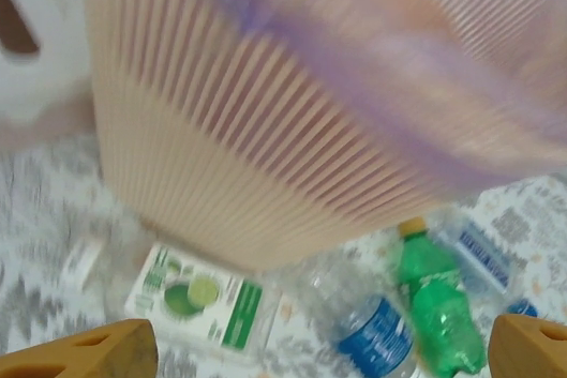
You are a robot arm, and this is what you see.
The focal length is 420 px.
If the gripper must move away from the green bottle seen at (436, 299), should it shift left or right in this view?
(A) left
(B) right
(A)
After spinning the image a half circle, would the green bottle seen at (436, 299) lie left or right of centre?
(A) right
(B) left
(B)
If a tool sits on the left side of the lime-labelled bottle seen at (195, 299) in the camera's view and pushes it sideways, will the lime-labelled bottle seen at (195, 299) move away from the gripper?
(A) yes
(B) no
(B)
